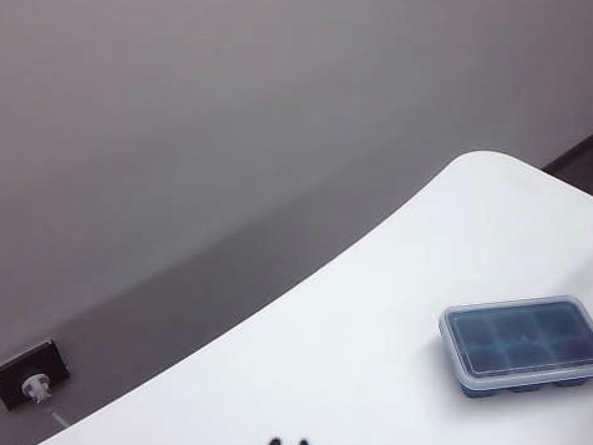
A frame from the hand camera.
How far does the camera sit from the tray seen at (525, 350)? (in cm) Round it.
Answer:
39 centimeters.
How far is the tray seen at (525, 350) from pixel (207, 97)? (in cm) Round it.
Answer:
51 centimeters.
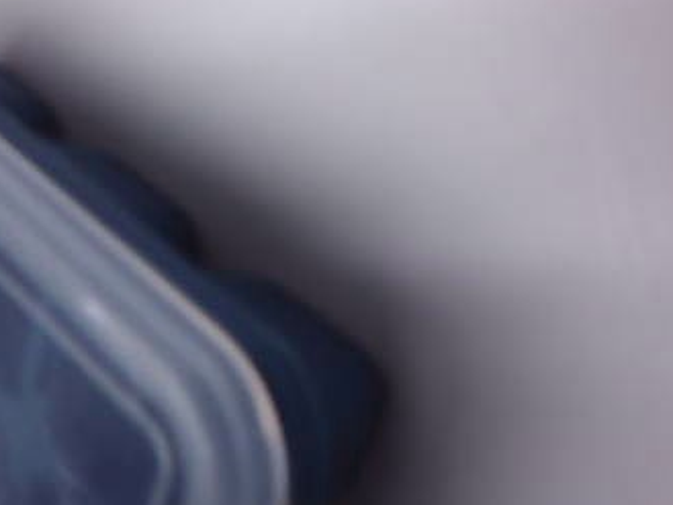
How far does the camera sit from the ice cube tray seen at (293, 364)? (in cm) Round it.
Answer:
10 centimeters.
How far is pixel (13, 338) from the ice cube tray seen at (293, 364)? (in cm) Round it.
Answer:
3 centimeters.
